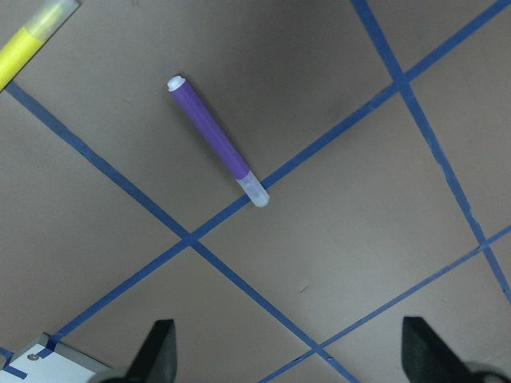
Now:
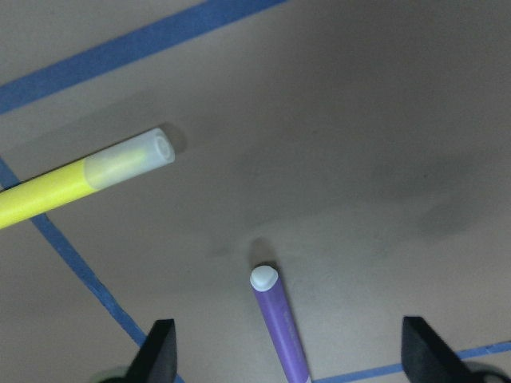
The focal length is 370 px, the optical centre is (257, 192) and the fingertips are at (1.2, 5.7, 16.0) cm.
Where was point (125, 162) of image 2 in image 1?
[49, 14]
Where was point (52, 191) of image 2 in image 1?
[12, 50]
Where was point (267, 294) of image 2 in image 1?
[178, 91]
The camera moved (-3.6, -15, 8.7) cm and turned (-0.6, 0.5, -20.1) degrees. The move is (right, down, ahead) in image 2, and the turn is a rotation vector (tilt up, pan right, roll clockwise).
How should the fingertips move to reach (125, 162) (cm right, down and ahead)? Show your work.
Same point in image 1: (49, 14)
Lens distortion: small
Corrected for the turn = (49, 14) rotated by (0.6, -0.5, 20.1) degrees = (119, -53)
Parallax in y = -53 - 162 = -215 px
Pixels from centre = -53 - 192 = -245 px
Depth = (focal length * move down - pixels from centre * move ahead) / parallax = (370 * (-15) - (-245) * 8.7) / (-215) = (-5550 - (-2131.5)) / (-215) = -3418.5 / (-215) = 15.9 cm
Right of the camera = (x - centre x) * depth / focal length = (125 - 257) * 15.9 / 370 = -5.7 cm
Down from the camera = (y - centre y) * depth / focal length = (162 - 192) * 15.9 / 370 = -1.3 cm
Offset = (right, down, depth) - fingertips = (-5.7, -1.3, 15.9) - (1.2, 5.7, 16.0) = (-6.9, -7.0, -0.1) cm
Would the fingertips close on that exact spot? no
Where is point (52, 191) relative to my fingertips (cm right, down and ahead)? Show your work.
Same point in image 1: (12, 50)
Lens distortion: small
Corrected for the turn = (12, 50) rotated by (0.6, -0.5, 20.1) degrees = (71, -32)
Parallax in y = -32 - 191 = -223 px
Pixels from centre = -32 - 192 = -224 px
Depth = (focal length * move down - pixels from centre * move ahead) / parallax = (370 * (-15) - (-224) * 8.7) / (-223) = (-5550 - (-1948.8)) / (-223) = -3601.2 / (-223) = 16.1 cm
Right of the camera = (x - centre x) * depth / focal length = (52 - 257) * 16.1 / 370 = -8.9 cm
Down from the camera = (y - centre y) * depth / focal length = (191 - 192) * 16.1 / 370 = 0.0 cm
Offset = (right, down, depth) - fingertips = (-8.9, 0.0, 16.1) - (1.2, 5.7, 16.0) = (-10.1, -5.7, 0.1) cm
Would the fingertips close on that exact spot? no
